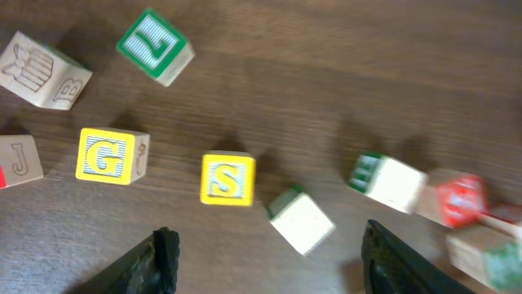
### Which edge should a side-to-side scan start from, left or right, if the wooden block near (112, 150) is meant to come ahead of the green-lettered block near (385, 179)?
Left.

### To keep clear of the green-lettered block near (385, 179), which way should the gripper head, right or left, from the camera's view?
Left.

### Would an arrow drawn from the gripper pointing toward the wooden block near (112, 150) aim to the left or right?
Left.

